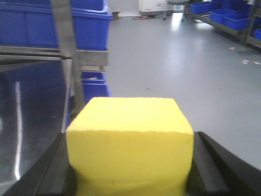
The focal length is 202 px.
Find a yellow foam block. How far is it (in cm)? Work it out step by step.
Location: (130, 141)
Edges: (67, 146), (193, 146)
Size in pixels = 193 - 67 = 126 px
True size ~ 5.2 cm
Depth = focal length * true size / size in pixels = 202 * 5.2 / 126 = 8.3 cm
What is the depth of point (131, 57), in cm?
279.9
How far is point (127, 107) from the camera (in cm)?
9.7
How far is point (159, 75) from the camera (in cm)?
224.5
